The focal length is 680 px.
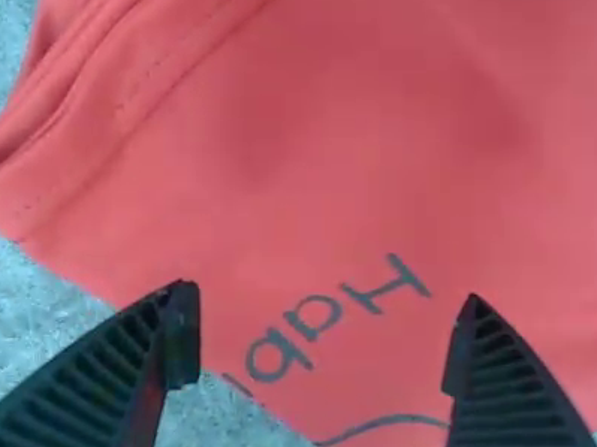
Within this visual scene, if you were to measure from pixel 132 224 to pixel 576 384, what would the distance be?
12.1 cm

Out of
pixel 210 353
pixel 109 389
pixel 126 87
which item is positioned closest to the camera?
pixel 109 389

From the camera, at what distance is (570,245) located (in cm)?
16.8

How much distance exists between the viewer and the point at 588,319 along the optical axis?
178mm

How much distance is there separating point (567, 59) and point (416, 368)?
0.082m

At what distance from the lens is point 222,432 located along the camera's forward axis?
0.259m

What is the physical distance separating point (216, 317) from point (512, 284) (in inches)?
2.82

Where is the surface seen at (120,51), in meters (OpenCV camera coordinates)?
(-0.034, -0.033, 0.127)

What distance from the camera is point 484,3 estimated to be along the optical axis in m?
0.143

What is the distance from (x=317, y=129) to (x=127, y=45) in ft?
0.147

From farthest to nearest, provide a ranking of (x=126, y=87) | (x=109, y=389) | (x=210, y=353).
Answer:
(x=210, y=353)
(x=126, y=87)
(x=109, y=389)

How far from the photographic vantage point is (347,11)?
0.456 ft

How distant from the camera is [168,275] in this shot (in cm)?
15.6

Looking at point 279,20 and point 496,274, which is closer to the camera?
point 279,20

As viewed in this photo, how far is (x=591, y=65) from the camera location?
0.151 meters

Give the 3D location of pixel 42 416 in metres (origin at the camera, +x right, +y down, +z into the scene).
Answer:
(-0.035, 0.026, 0.092)

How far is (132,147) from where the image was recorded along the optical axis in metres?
0.139

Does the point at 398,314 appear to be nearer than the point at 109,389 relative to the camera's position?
No

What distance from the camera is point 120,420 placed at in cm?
9.6

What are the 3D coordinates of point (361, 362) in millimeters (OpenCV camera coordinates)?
(16, 35, 176)

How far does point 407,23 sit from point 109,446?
0.329ft
